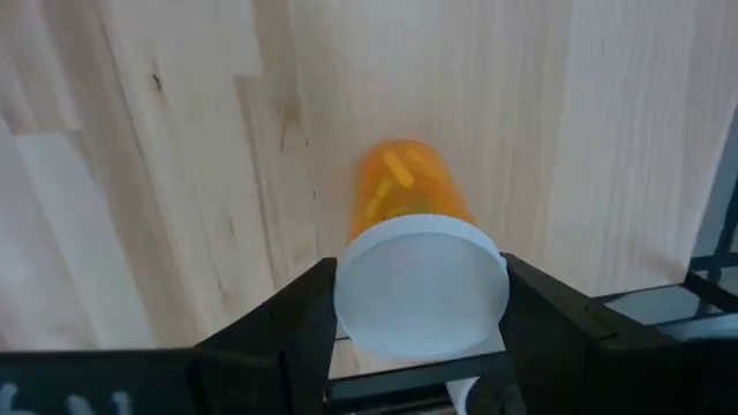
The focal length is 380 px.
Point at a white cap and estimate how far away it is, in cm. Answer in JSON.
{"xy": [421, 292], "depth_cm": 9.0}
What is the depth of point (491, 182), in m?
0.16
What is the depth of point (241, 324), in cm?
6.6
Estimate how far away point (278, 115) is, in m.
0.28
